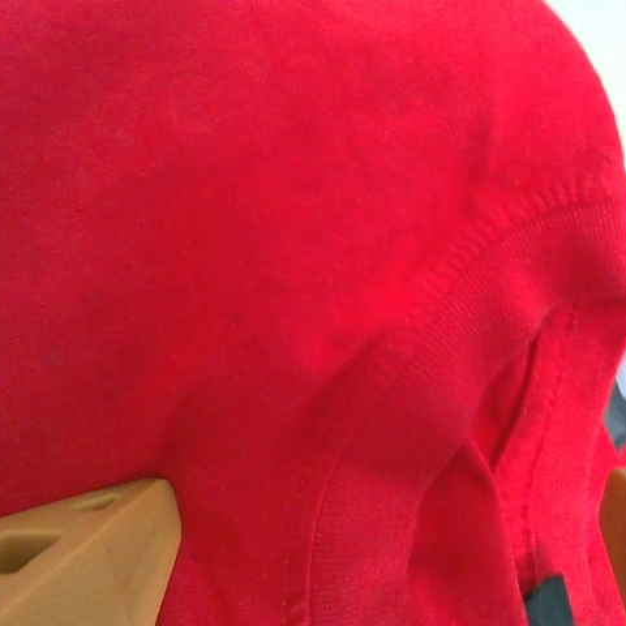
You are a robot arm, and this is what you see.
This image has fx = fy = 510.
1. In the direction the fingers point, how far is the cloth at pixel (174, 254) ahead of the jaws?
About 0.9 centimetres
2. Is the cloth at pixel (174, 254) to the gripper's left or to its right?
Left
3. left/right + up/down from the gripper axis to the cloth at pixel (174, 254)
3.4 centimetres to the left, then 4.4 centimetres up
